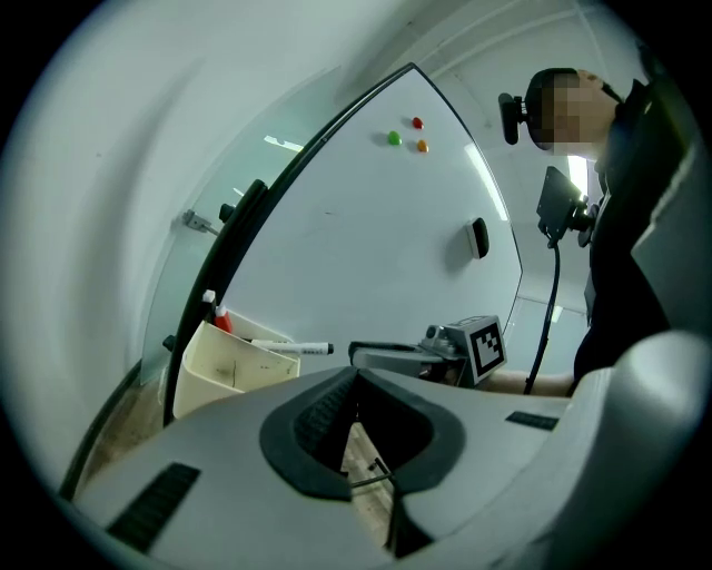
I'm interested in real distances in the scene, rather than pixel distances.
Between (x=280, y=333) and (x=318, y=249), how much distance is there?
13.5 cm

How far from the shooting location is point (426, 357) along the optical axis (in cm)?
16.6

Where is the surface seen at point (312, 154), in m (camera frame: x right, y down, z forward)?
(-0.064, -0.189, 0.206)

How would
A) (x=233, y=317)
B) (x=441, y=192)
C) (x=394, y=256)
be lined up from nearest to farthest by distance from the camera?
1. (x=233, y=317)
2. (x=394, y=256)
3. (x=441, y=192)

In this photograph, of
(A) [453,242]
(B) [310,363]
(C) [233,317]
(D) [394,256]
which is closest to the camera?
(C) [233,317]

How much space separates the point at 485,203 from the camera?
43.6 centimetres

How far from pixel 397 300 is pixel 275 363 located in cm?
23.6

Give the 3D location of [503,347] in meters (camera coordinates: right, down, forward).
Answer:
(0.182, 0.079, 0.160)

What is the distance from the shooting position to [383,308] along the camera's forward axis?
1.009 ft

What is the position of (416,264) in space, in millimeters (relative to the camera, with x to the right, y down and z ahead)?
(124, -39, 328)

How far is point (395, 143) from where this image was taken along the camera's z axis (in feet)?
0.85

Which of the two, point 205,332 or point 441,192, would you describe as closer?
point 205,332

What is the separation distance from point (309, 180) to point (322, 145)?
0.06 meters

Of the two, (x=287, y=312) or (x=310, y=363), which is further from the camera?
(x=310, y=363)

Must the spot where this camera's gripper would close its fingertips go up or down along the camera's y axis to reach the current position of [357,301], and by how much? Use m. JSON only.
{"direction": "up", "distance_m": 0.024}

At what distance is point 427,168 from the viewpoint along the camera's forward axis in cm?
30.6

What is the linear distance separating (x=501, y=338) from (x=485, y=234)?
13.80 inches

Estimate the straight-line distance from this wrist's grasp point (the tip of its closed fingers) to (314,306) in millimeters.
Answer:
156

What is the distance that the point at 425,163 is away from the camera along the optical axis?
11.89 inches

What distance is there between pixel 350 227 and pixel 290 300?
0.14m

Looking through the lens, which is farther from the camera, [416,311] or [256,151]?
[256,151]

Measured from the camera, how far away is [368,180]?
0.25m

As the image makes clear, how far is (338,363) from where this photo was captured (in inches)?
11.13

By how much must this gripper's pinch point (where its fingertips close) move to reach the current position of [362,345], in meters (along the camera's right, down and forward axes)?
(0.000, 0.021, 0.083)

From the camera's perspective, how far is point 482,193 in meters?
0.42

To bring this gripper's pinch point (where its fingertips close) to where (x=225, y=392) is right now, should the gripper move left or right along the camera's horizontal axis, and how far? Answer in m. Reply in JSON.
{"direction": "left", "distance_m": 0.125}

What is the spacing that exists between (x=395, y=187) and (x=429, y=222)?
10.8 centimetres
